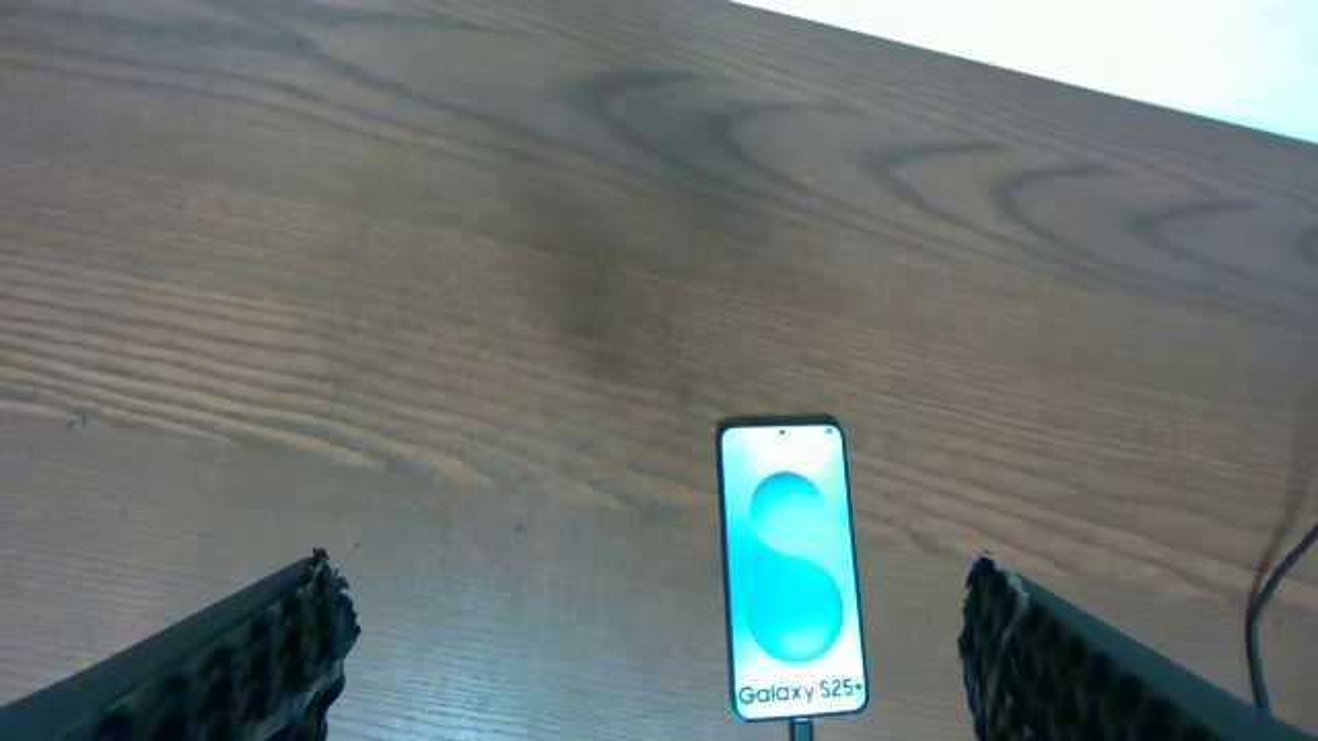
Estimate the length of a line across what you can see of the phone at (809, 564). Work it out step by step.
Real size: about 7.3 cm
Endpoints: (725, 571), (855, 561)
Apparent size = sqrt((855 - 725)^2 + (571 - 561)^2) = 130 px
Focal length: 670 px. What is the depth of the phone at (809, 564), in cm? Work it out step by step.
Distance from the camera = focal length * real size / apparent size = 670 * 7.3 / 130 = 37.6 cm
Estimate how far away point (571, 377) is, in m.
0.38
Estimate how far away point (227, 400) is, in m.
0.35
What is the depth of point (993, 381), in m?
0.42
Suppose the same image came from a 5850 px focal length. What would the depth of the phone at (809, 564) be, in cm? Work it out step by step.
Distance from the camera = focal length * real size / apparent size = 5850 * 7.3 / 130 = 328.5 cm
